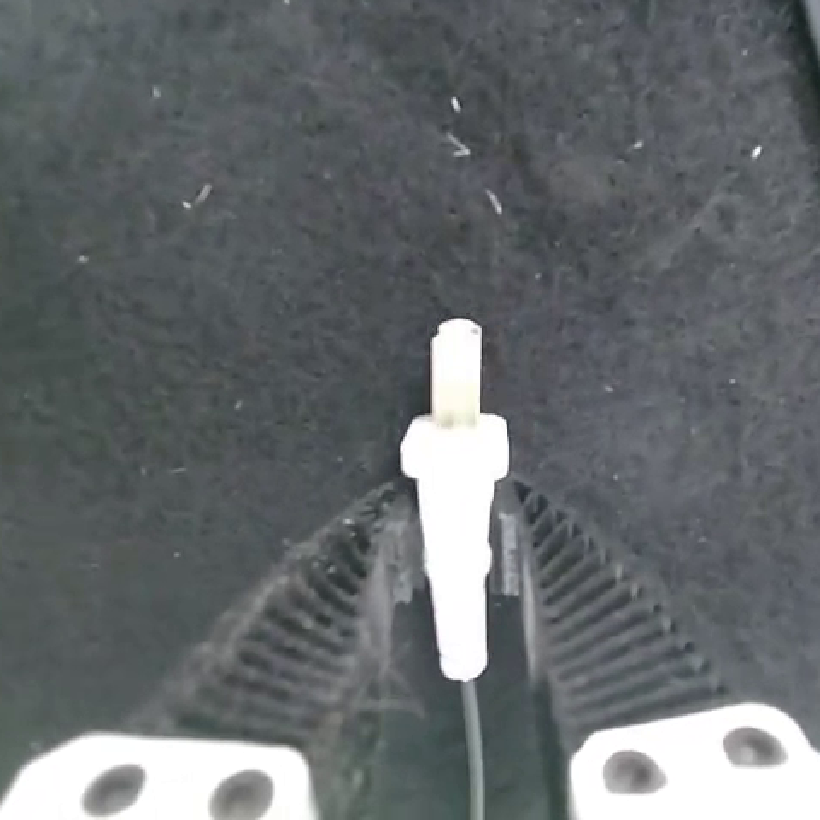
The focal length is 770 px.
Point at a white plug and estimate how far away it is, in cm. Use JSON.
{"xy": [455, 451], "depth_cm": 11.1}
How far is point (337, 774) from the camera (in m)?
0.080
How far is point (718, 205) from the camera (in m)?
0.118
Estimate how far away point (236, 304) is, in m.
0.116
